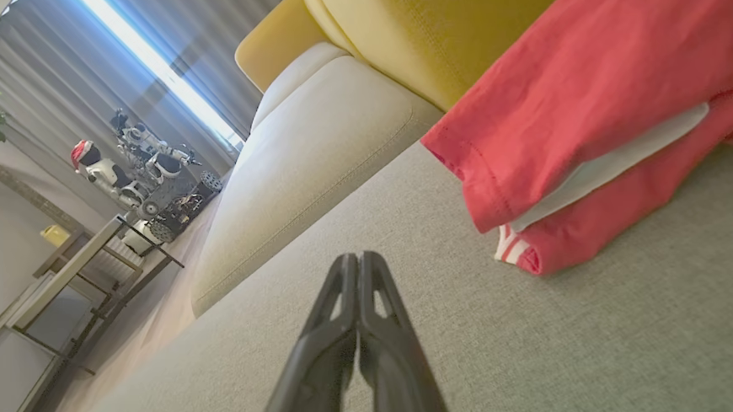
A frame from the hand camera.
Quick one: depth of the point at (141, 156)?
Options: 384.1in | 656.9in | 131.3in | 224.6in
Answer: 131.3in
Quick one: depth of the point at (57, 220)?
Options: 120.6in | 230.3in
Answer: 120.6in
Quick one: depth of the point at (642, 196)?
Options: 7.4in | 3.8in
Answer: 7.4in
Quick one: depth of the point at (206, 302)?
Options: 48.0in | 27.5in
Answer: 27.5in
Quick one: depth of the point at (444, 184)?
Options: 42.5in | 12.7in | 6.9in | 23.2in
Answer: 12.7in
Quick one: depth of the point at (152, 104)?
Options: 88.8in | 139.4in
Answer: 139.4in
